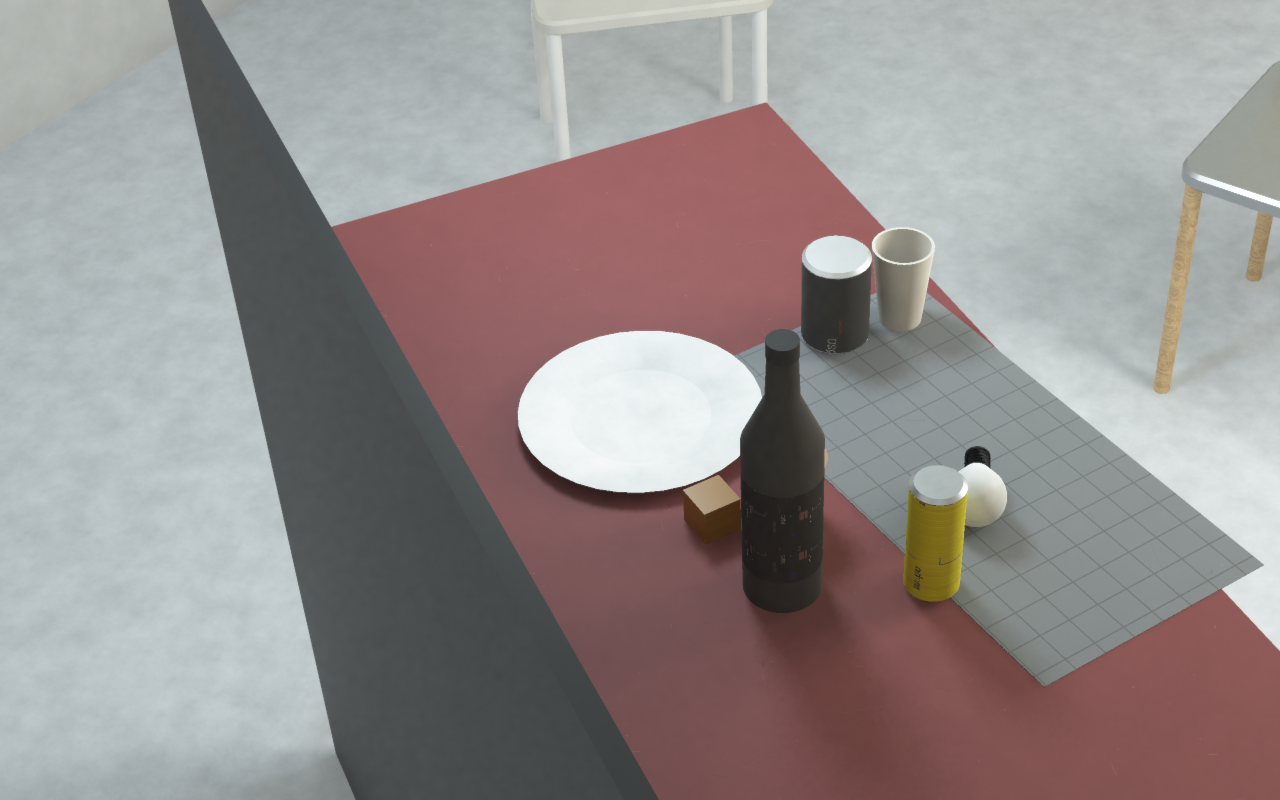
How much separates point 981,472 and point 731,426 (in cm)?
27.6

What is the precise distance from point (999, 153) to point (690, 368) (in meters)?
2.074

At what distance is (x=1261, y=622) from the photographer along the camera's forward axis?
3105mm

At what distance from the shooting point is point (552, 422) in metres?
2.118

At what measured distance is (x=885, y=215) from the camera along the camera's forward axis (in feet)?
12.939

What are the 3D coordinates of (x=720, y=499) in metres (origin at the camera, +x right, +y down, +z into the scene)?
(0.078, 0.097, 1.976)

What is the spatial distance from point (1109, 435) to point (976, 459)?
1.510 meters

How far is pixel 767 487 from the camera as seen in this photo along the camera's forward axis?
5.947 ft

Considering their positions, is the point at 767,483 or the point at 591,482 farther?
the point at 591,482

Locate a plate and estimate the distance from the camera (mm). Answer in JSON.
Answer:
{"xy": [638, 411], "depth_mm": 2134}

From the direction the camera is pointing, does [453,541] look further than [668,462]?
No

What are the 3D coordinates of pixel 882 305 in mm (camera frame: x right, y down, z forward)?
(263, -103, 2208)

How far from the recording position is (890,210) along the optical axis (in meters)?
3.955

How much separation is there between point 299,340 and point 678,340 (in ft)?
1.382

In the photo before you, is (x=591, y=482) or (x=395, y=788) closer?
(x=591, y=482)

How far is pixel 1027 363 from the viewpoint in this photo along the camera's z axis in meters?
3.591

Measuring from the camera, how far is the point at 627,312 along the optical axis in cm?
227.0

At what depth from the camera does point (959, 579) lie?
191.3 cm
